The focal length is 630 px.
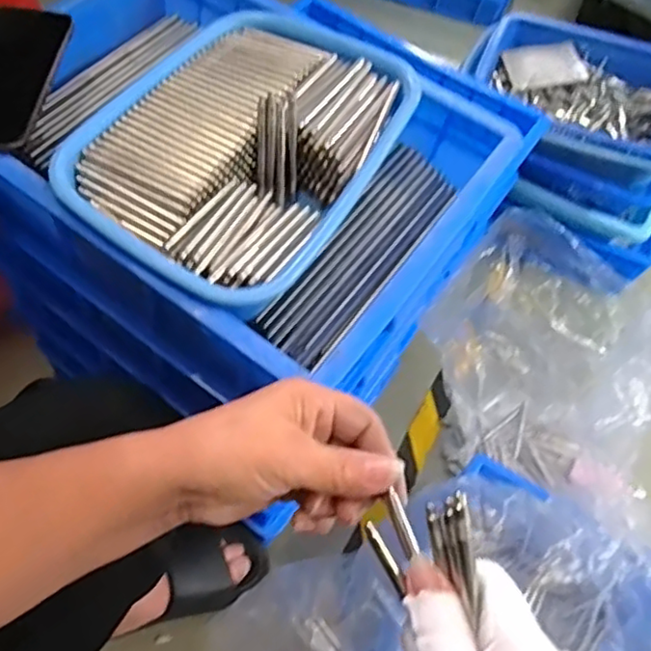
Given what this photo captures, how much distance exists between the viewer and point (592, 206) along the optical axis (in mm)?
990

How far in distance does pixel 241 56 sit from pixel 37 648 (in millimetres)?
480

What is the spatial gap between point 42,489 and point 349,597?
1.585ft

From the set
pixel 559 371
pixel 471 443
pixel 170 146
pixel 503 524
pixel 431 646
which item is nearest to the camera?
pixel 431 646

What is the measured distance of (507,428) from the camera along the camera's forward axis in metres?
0.934

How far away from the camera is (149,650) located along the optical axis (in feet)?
2.428

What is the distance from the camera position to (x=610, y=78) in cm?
100.6

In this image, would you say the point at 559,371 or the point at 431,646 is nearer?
the point at 431,646

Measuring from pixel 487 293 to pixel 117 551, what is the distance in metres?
0.770

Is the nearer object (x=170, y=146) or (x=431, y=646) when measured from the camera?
(x=431, y=646)

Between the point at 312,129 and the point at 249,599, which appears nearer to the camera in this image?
the point at 312,129

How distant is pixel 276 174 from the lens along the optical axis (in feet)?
1.666

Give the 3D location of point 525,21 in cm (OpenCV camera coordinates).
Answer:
(31.7, -48.8, 102.0)

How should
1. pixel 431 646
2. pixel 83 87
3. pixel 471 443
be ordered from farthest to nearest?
pixel 471 443 → pixel 83 87 → pixel 431 646

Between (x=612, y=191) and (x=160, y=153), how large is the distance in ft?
2.432

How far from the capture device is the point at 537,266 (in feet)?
3.510

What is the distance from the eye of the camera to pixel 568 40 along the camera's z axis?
1032mm

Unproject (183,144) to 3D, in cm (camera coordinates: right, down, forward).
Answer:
(-11.3, -14.5, 48.3)

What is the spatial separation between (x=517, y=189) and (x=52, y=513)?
2.774 feet

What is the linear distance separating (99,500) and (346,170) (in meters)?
0.315

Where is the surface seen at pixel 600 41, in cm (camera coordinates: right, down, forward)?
(43.0, -44.9, 101.9)

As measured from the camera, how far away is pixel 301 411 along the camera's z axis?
0.332 meters

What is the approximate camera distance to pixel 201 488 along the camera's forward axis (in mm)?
310
